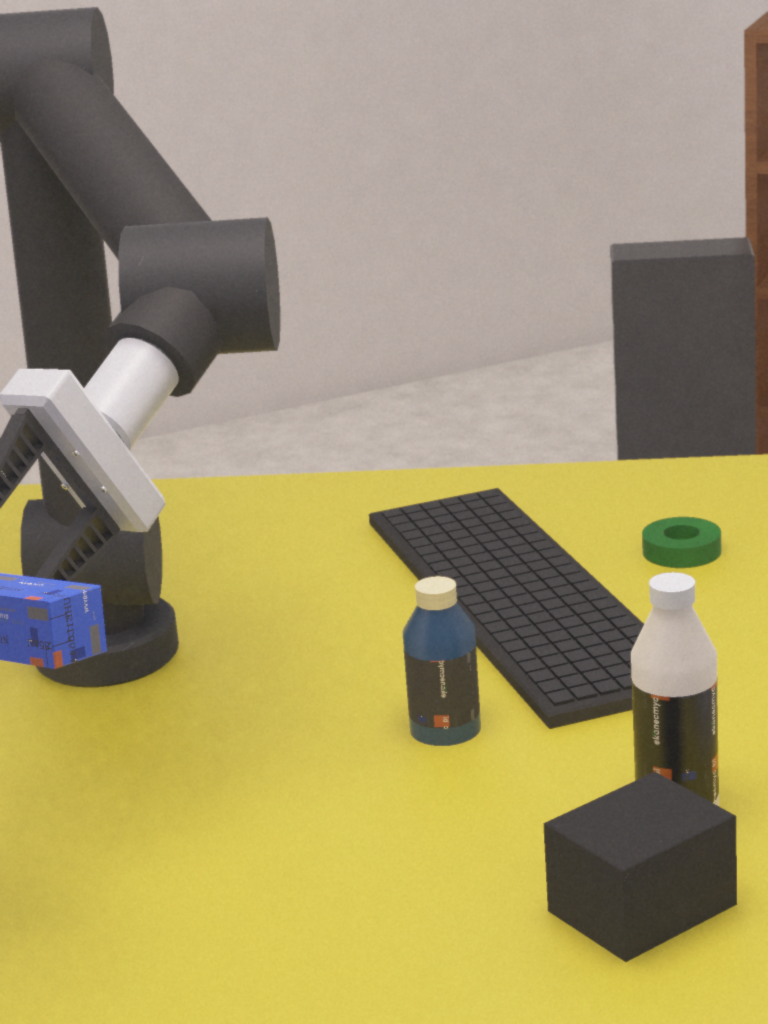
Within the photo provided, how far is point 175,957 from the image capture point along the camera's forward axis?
4.465ft

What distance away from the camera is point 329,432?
4.548 metres

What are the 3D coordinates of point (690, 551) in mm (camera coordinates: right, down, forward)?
(265, 34, 1838)

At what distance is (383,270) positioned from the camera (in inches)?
184.37

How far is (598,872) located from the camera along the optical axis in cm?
131.5

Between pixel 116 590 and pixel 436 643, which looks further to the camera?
pixel 116 590

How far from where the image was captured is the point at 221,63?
438.3 centimetres

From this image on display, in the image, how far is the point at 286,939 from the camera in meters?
1.370

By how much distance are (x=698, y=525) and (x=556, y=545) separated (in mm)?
127

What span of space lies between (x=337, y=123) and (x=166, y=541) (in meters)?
2.684

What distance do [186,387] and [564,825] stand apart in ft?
1.266

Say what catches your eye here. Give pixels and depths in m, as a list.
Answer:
- keyboard (523, 602): 1.766 m
- box (641, 865): 1.302 m

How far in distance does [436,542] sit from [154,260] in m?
0.544

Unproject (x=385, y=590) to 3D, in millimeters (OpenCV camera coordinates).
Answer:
(1, 68, 1848)

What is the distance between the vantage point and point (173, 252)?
1426 mm

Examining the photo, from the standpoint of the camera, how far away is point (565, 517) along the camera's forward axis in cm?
196.5

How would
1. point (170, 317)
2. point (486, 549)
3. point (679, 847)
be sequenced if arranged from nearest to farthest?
point (679, 847) < point (170, 317) < point (486, 549)

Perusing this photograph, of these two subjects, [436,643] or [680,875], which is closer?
[680,875]
